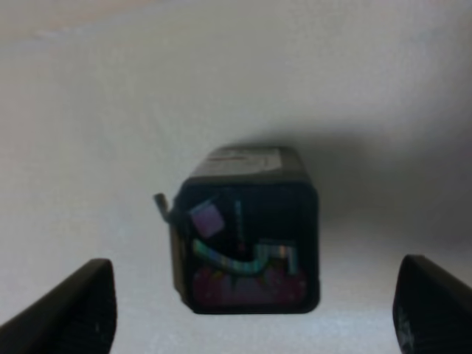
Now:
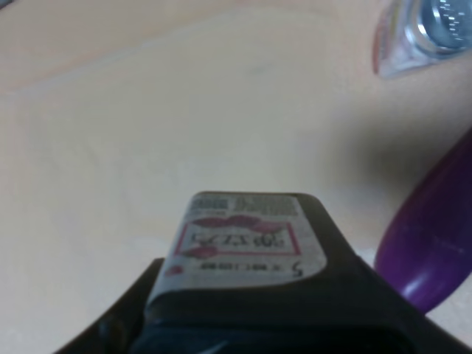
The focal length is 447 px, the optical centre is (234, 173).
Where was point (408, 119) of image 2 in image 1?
out of view
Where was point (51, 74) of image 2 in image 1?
out of view
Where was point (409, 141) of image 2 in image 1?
out of view
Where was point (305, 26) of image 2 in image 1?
out of view
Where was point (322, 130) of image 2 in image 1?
out of view
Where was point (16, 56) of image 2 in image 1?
out of view
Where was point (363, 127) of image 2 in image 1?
out of view
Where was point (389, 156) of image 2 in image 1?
out of view
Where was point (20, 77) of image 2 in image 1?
out of view
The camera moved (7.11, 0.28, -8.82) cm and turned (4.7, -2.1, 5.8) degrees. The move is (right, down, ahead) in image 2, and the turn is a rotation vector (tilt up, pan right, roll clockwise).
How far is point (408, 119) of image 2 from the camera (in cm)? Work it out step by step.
Same point in image 1: out of view, so can't triangulate
Depth by eye ~ 26.4 cm
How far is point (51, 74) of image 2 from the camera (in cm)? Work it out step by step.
Same point in image 1: out of view, so can't triangulate
Depth by eye ~ 30.3 cm
